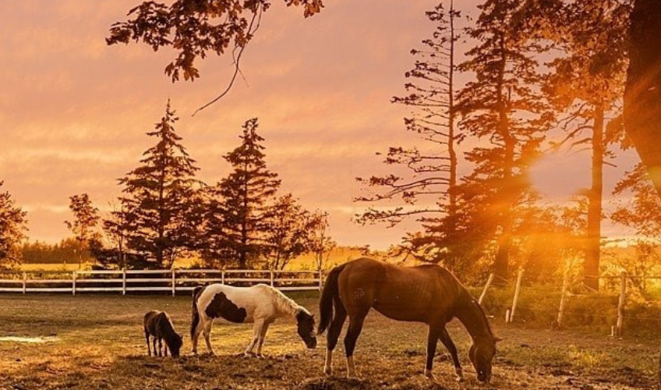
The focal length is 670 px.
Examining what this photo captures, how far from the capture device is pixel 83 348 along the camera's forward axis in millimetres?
14430

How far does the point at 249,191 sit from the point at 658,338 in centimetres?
3003

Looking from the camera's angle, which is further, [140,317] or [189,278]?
[189,278]

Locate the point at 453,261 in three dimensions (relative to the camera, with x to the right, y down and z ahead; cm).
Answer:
(568, 308, 3112)

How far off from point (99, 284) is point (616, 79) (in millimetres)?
32036

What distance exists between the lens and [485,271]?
30109mm

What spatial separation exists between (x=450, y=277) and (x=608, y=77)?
16.7 ft

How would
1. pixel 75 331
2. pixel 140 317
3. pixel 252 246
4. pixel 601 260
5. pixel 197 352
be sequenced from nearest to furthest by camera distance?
pixel 197 352
pixel 75 331
pixel 140 317
pixel 601 260
pixel 252 246

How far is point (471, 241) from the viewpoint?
1217 inches

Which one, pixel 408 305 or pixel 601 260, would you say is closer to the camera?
pixel 408 305

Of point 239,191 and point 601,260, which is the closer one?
point 601,260

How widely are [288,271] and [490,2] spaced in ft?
57.2

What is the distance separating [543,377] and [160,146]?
1434 inches

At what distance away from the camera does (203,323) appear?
1353 cm

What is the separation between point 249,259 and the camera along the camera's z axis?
144 ft

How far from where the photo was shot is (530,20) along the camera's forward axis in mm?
13000

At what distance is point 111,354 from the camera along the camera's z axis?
43.2 feet

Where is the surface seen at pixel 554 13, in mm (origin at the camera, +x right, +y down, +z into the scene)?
(4171, -3373, 12531)

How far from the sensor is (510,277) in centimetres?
2991

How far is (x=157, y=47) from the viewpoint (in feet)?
27.6

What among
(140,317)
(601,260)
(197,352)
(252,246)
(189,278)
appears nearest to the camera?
(197,352)

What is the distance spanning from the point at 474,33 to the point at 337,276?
23547 mm

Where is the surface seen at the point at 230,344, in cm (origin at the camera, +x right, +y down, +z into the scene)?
(-237, 352, 1590)
